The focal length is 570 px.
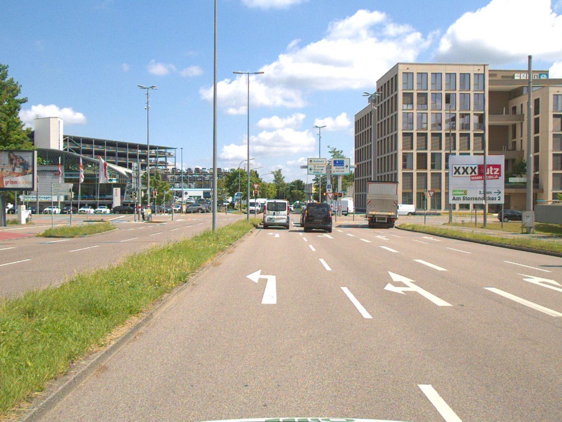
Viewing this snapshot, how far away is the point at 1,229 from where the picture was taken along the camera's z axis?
3876cm

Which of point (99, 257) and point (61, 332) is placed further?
point (99, 257)

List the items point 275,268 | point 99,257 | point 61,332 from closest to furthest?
point 61,332 < point 275,268 < point 99,257

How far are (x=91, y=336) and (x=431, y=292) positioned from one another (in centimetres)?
665

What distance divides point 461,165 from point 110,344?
4998cm

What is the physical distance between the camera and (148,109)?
63.2 meters

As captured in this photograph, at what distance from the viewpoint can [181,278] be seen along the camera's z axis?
35.1ft

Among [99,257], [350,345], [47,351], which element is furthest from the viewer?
[99,257]

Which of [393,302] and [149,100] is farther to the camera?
[149,100]

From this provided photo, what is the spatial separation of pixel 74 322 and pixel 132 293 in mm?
1909

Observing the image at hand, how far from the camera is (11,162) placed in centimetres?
4129

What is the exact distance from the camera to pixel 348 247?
21.7m

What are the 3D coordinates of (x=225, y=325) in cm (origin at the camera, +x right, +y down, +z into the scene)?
(-73, 143, 748)

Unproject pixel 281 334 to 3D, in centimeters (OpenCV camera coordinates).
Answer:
(1, 143, 691)

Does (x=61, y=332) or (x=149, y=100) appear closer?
(x=61, y=332)

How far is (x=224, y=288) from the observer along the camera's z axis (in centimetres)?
1080

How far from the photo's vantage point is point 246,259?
16600mm

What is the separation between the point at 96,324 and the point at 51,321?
0.58 meters

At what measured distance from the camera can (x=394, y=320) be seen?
25.9ft

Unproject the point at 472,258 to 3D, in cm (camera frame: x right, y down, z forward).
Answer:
(591, 140, 1751)

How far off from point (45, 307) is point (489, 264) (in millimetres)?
12259

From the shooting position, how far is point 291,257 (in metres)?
17.2

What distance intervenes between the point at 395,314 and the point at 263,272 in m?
5.55
